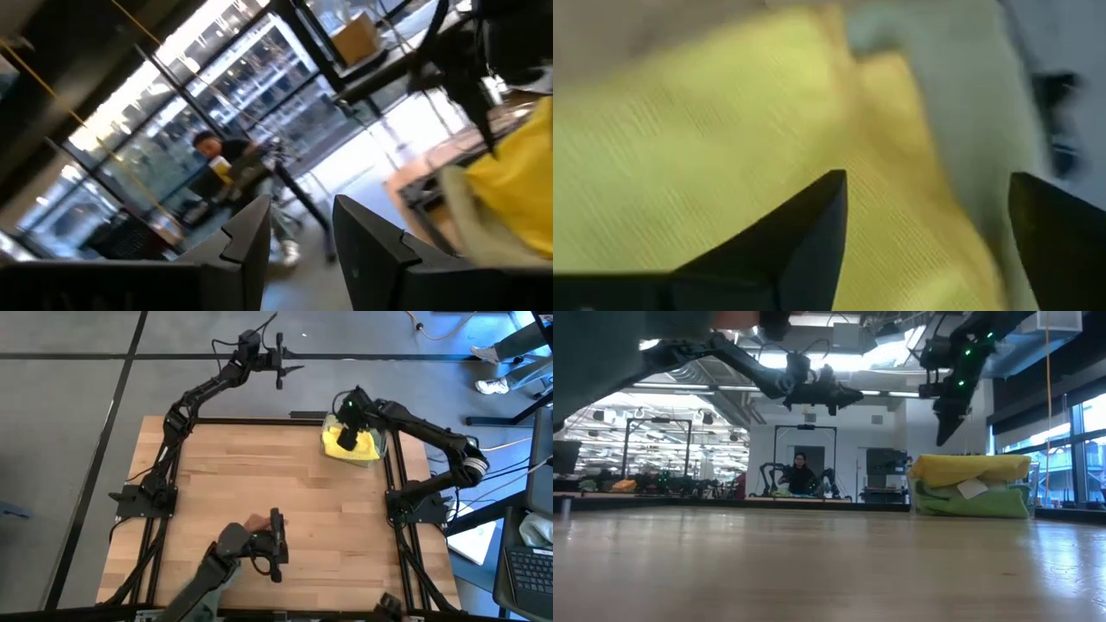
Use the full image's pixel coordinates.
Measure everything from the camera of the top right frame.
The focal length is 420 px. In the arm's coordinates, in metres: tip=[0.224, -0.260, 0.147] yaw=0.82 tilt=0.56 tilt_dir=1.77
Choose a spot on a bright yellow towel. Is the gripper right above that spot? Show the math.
Bright yellow towel: at (710, 143)
Spot straight below the gripper: (852, 186)
Gap right in the image: about -0.058 m
Gap up in the image: about 0.018 m
Image right, in the arm's axes = (cos(yaw), sin(yaw)) = (cos(0.82), sin(0.82)) = (0.682, 0.731)
Image up, in the arm's axes = (-sin(yaw), cos(yaw)) = (-0.731, 0.682)
Move = gap right * image right + gap up * image up = -0.058 * (0.682, 0.731) + 0.018 * (-0.731, 0.682) = (-0.053, -0.030) m
New position = tip + move = (0.224, -0.260) + (-0.053, -0.030) = (0.171, -0.290) m
Length of the move = sqrt((-0.053)^2 + (-0.030)^2) = 0.061 m
Lined up (within 0.02 m)? 0.061 >= 0.02, so no
